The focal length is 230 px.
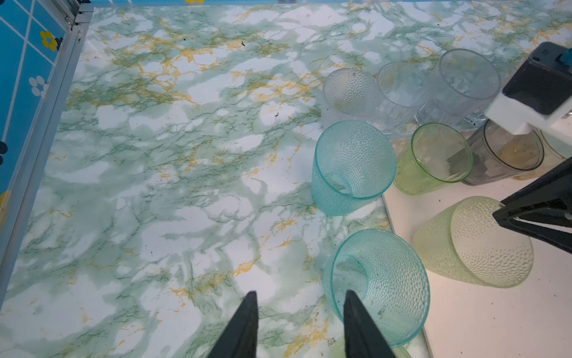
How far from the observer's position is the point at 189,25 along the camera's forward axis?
433 mm

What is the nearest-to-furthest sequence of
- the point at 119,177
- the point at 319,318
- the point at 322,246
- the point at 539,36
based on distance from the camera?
the point at 319,318 → the point at 322,246 → the point at 119,177 → the point at 539,36

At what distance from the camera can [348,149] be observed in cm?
27.6

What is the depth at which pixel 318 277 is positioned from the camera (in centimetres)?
29.1

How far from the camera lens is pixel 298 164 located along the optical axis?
1.122ft

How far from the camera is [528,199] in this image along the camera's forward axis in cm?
18.1

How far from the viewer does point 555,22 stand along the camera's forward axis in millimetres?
462

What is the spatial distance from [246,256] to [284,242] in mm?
50

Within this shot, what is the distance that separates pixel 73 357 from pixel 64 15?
54.6 cm

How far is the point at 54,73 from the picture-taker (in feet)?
1.457

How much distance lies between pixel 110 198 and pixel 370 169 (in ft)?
1.099

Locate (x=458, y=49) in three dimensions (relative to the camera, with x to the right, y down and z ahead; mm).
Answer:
(246, -172, 310)

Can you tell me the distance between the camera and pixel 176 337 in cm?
27.1

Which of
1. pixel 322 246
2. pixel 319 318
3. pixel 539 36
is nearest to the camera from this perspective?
pixel 319 318

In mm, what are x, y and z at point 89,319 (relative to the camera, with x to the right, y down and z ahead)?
(-214, 143, 277)

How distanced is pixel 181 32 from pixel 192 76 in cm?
10.0

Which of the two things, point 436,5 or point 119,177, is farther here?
point 436,5

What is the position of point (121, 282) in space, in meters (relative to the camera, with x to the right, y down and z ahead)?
(-0.190, 0.111, 0.289)

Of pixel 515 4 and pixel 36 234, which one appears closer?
pixel 36 234

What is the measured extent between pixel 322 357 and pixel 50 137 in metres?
0.469

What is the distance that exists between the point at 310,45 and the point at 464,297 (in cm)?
43.3

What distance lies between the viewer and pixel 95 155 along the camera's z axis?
13.48 inches
